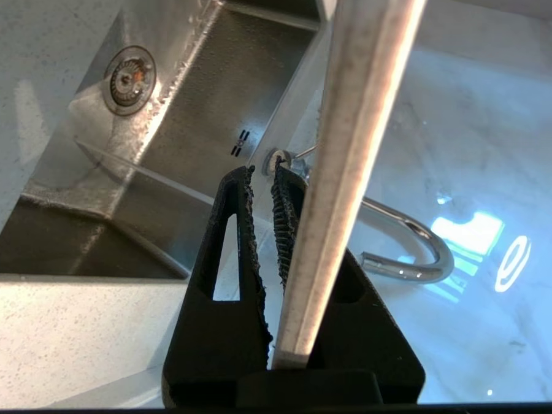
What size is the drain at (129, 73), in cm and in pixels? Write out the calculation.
Real size ≈ 11.1 cm
Opposite edges: (129, 46), (129, 114)
Apparent size = 114 - 46 = 68 px
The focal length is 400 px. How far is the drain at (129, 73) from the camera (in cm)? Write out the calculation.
Distance from the camera = focal length · real size / apparent size = 400 · 11.1 / 68 = 65.3 cm
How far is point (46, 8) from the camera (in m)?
0.263
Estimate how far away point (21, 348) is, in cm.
37.3
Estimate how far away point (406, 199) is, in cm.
69.6
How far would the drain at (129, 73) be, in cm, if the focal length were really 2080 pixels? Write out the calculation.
Distance from the camera = focal length · real size / apparent size = 2080 · 11.1 / 68 = 339.5 cm
